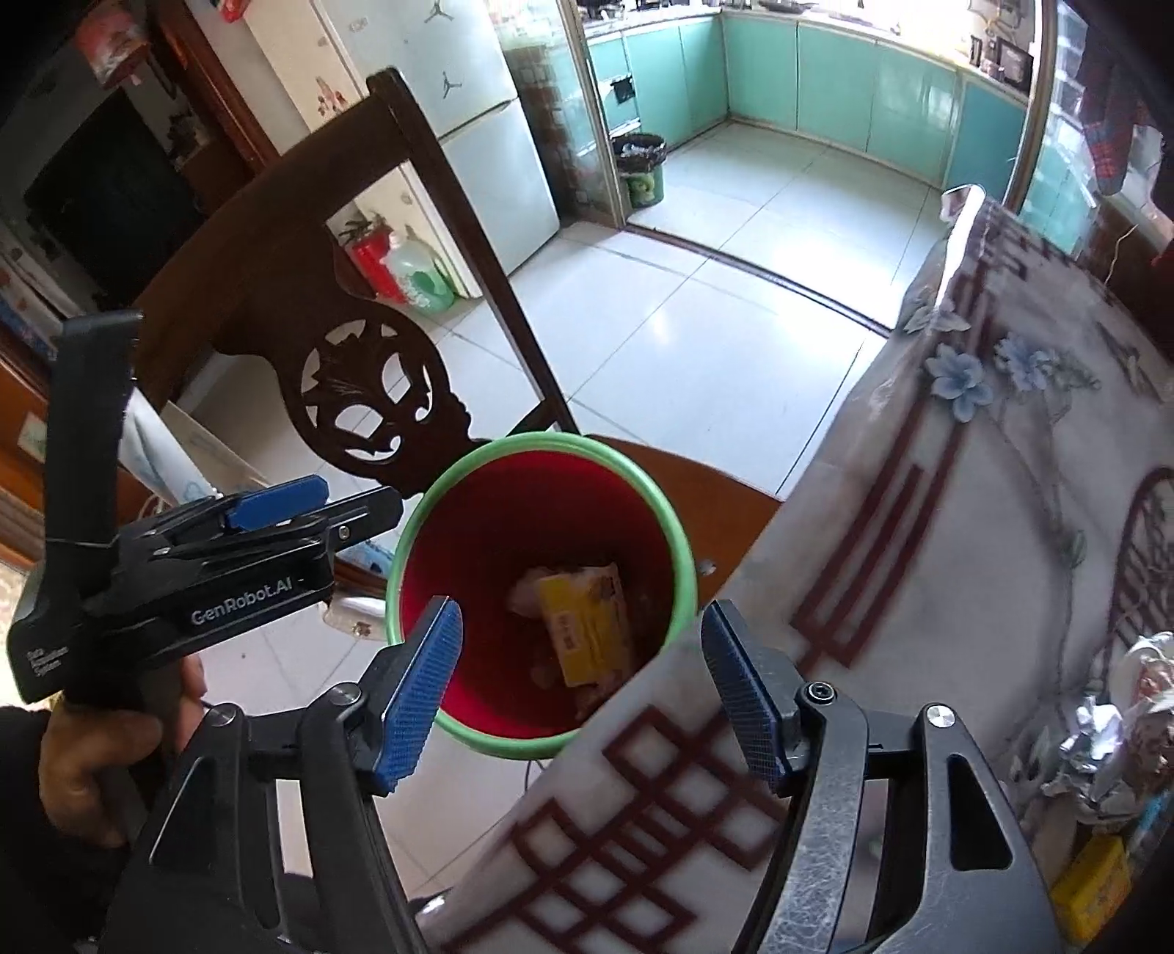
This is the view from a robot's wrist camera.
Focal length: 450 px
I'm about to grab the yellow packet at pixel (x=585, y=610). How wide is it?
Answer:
Around 3.0 inches, I'd say.
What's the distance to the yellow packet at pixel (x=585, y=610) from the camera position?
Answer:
Its depth is about 16.8 inches.
